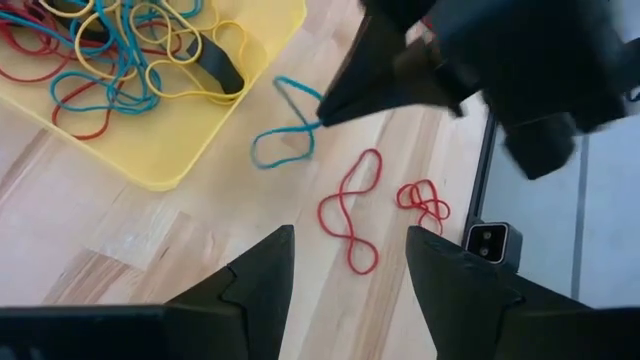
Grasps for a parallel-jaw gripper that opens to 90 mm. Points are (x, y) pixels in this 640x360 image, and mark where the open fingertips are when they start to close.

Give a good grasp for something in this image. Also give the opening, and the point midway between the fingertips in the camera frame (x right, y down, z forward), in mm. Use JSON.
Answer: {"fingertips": [[202, 91], [226, 48]], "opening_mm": 49, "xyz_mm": [-94, -99, 281]}

